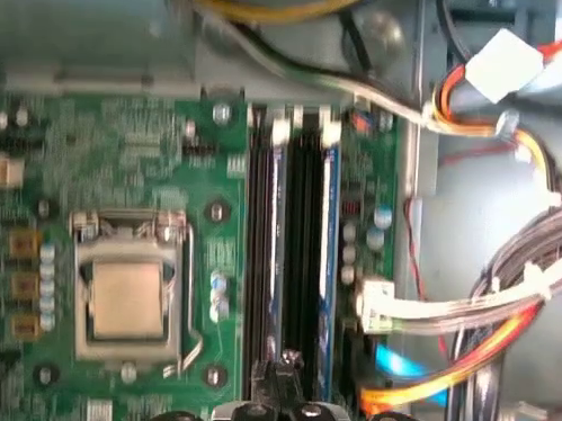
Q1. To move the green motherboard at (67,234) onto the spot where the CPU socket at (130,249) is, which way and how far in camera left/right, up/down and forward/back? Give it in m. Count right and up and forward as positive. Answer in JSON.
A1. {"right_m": 0.028, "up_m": -0.006, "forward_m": 0.000}

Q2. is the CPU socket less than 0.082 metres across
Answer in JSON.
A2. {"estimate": true}

